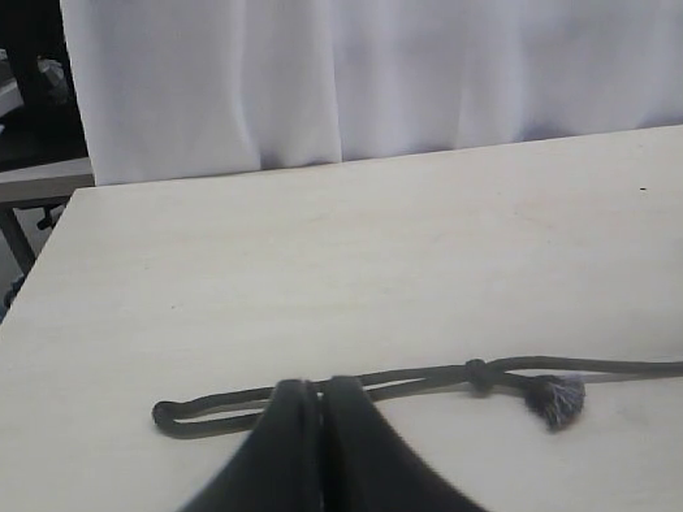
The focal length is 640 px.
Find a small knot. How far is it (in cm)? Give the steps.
Pixel: (478, 373)
Edge pixels: (466, 362), (492, 388)
Span in pixels = sqrt((492 - 466)^2 + (388 - 362)^2) = 37 px
True span: about 2.2 cm
Depth = focal length * true span / span in pixels = 640 * 2.2 / 37 = 38.1 cm
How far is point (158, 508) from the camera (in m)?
0.33
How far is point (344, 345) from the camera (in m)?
0.42
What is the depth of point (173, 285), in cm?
50.4
